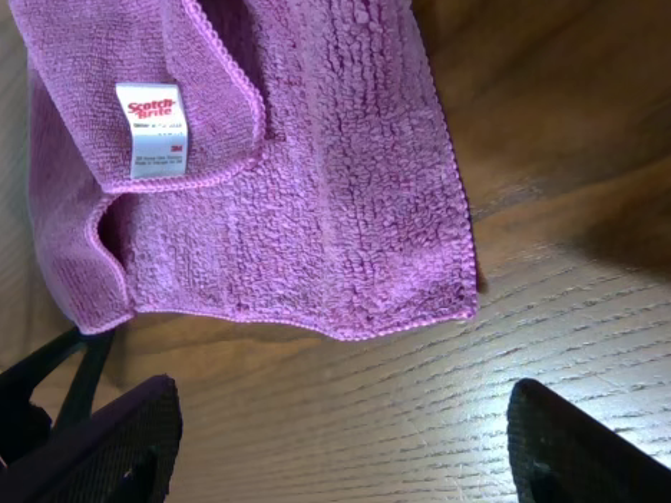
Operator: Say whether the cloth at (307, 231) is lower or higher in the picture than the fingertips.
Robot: Higher.
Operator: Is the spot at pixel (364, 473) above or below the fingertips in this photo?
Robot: Below.
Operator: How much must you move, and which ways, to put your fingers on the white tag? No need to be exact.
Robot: Left: 7 centimetres / up: 5 centimetres / forward: 9 centimetres.
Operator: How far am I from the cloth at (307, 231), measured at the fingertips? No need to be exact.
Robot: 8 centimetres.
